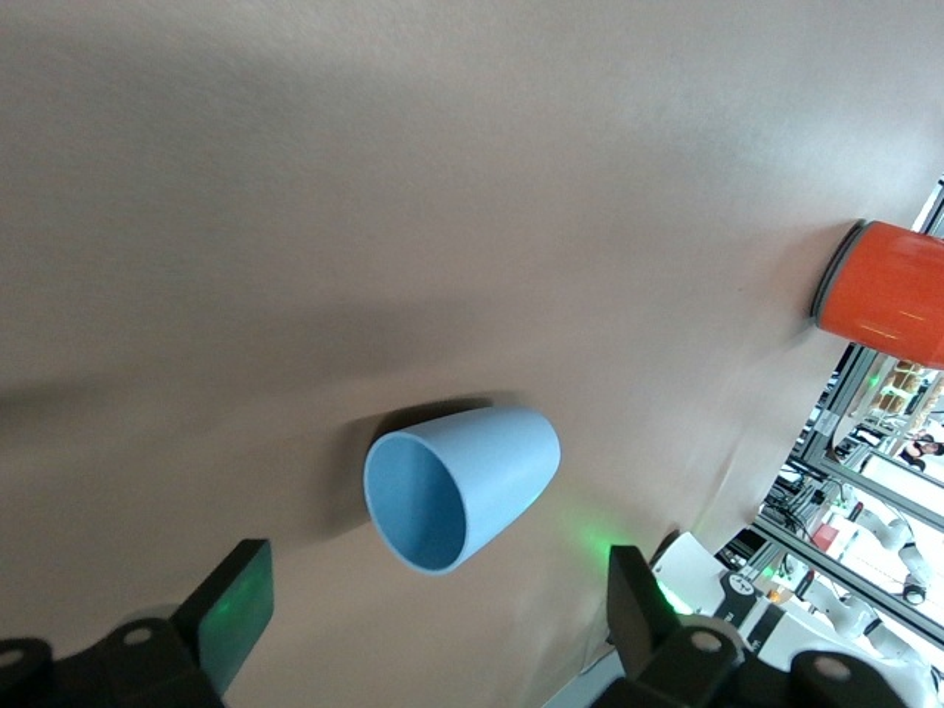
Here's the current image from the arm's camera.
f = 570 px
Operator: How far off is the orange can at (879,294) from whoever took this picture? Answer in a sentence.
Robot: Seen from the camera, the orange can at (879,294) lies at a depth of 81.5 centimetres.
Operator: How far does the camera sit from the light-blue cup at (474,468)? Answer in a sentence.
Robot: In this image, the depth of the light-blue cup at (474,468) is roughly 28.7 centimetres.
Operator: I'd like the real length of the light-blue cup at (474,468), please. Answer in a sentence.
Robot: The true length of the light-blue cup at (474,468), not its pixel size, is 11.6 centimetres.
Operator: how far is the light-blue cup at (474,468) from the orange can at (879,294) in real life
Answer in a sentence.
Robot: The orange can at (879,294) and the light-blue cup at (474,468) sit about 79.9 centimetres from each other.
